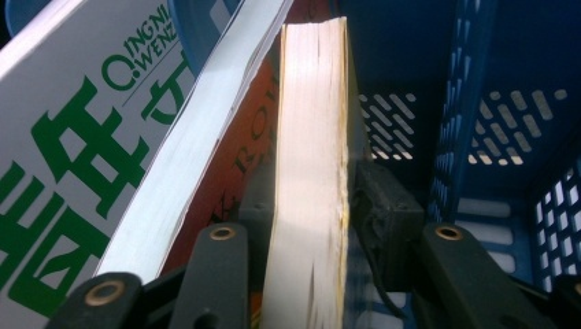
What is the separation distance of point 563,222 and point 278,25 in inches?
9.03

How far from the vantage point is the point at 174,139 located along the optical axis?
8.4 centimetres

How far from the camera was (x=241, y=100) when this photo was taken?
0.086 meters

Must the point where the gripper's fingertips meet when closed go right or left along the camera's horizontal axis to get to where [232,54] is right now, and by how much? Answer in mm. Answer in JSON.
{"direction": "left", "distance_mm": 28}

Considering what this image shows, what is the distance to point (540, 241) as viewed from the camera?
0.229 metres

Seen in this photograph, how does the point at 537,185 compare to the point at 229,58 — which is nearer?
the point at 229,58

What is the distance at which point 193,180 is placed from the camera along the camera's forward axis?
75 mm

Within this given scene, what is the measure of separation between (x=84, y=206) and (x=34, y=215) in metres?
0.017

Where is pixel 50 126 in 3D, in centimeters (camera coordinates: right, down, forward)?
(-9.1, -1.4, 11.2)

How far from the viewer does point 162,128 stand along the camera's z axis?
153 mm

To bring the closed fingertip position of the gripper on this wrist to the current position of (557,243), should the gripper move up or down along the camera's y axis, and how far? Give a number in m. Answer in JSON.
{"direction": "down", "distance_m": 0.048}

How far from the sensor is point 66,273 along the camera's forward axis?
12.1 cm

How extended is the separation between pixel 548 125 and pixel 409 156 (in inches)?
3.80

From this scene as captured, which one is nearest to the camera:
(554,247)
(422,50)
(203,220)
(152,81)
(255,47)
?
(203,220)

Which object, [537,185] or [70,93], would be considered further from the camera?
[537,185]

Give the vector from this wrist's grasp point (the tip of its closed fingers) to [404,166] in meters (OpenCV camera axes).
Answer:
(0.098, -0.005, 0.165)

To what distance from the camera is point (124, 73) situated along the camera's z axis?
133 mm

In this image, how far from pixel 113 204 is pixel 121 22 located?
0.265 feet

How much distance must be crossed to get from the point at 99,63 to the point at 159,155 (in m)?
0.073

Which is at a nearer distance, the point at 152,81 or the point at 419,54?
the point at 152,81

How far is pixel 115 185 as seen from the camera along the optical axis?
0.136m

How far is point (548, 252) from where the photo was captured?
0.216m

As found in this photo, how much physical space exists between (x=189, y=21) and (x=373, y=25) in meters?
0.112

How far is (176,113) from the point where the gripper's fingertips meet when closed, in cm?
9.0

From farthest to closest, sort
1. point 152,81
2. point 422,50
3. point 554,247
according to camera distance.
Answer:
point 554,247, point 422,50, point 152,81

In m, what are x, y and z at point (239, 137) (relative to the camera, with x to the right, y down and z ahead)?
(-0.015, -0.008, 0.088)

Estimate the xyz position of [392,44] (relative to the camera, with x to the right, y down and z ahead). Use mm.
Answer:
(60, -70, 173)
